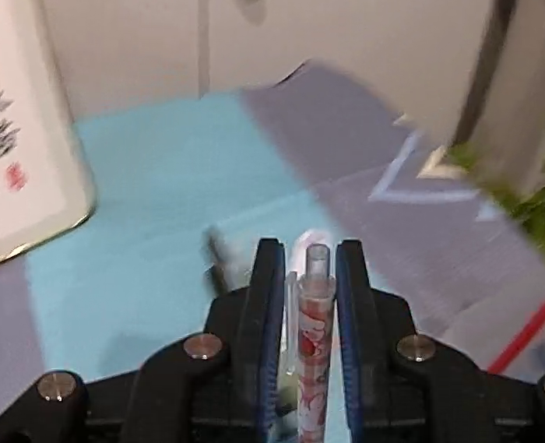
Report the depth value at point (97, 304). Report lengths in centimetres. 33.2 cm.
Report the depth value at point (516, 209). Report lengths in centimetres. 63.0 cm.
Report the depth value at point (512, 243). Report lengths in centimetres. 39.1 cm.
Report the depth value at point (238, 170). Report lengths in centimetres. 44.4 cm.
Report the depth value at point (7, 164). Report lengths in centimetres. 33.0 cm.
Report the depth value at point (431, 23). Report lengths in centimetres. 75.0 cm.
